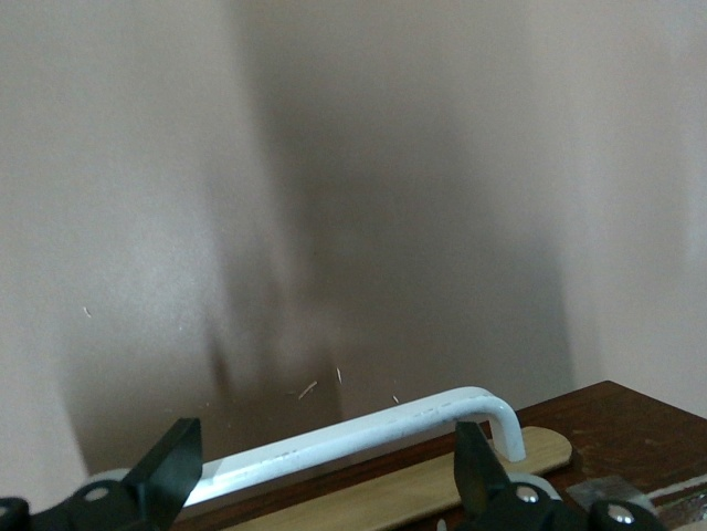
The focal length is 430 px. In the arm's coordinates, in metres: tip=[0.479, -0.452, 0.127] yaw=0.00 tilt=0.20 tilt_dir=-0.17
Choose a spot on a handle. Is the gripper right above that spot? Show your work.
Handle: pixel (365, 433)
Spot straight below the gripper: (330, 432)
Gap right in the picture ≈ 0.011 m
Gap up in the picture ≈ 0.005 m
Picture right, in the arm's axes = (cos(yaw), sin(yaw)) = (cos(0.00), sin(0.00)) = (1.000, 0.000)
Picture up, in the arm's axes = (-sin(yaw), cos(yaw)) = (0.000, 1.000)
Move = gap right * picture right + gap up * picture up = 0.011 * (1.000, 0.000) + 0.005 * (0.000, 1.000) = (0.011, 0.005) m
Target = tip + move = (0.479, -0.452) + (0.011, 0.005) = (0.490, -0.447) m
Length of the move = sqrt(0.011^2 + 0.005^2) = 0.012 m
Lined up (within 0.02 m)? 0.012 < 0.02, so yes
